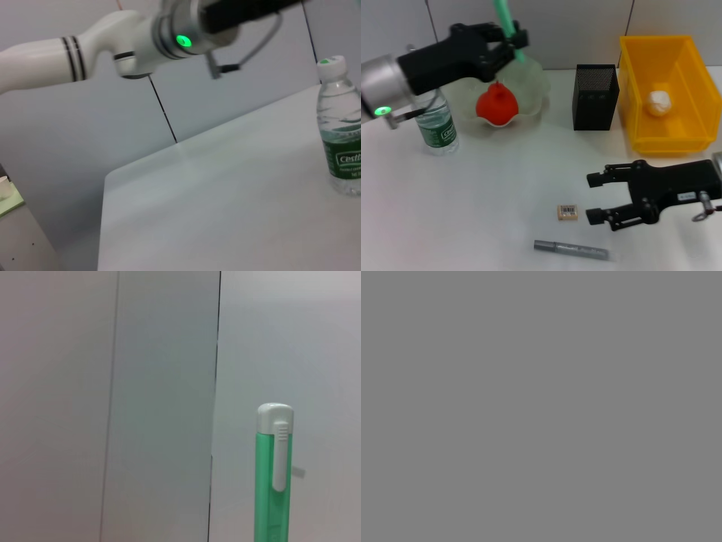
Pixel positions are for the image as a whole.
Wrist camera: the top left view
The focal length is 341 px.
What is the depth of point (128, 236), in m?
0.555
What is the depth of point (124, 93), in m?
0.828
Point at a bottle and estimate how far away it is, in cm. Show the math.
Location: (341, 133)
Edges: (338, 55), (338, 192)
Apparent span = 192 - 55 = 137 px
Physical span ~ 18.1 cm
Depth = focal length * physical span / apparent span = 341 * 18.1 / 137 = 45.1 cm
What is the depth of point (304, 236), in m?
0.418
